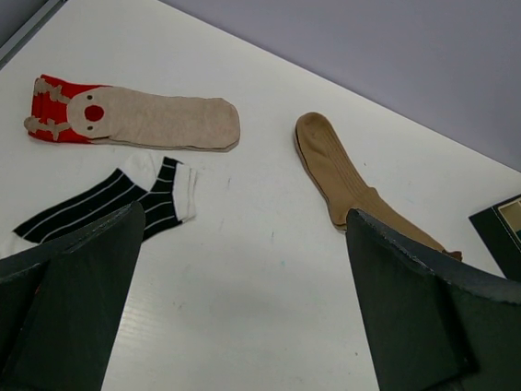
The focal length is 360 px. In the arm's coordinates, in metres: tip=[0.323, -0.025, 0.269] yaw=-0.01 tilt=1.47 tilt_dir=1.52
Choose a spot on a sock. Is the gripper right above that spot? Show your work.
Sock: pixel (70, 112)
Going straight down, the gripper lands at: (156, 322)
Offset right in the picture ≈ -0.134 m
Offset up in the picture ≈ 0.214 m
Picture right, in the arm's axes = (cos(yaw), sin(yaw)) = (cos(-0.01), sin(-0.01)) = (1.000, -0.010)
Picture up, in the arm's axes = (-sin(yaw), cos(yaw)) = (0.010, 1.000)
Move = offset right · picture right + offset up · picture up = -0.134 · (1.000, -0.010) + 0.214 · (0.010, 1.000) = (-0.132, 0.215) m
Target = tip + move = (0.323, -0.025) + (-0.132, 0.215) = (0.191, 0.190) m
Length of the move = √((-0.132)² + 0.215²) = 0.252 m
Lined up (within 0.02 m)? 0.252 ≥ 0.02, so no
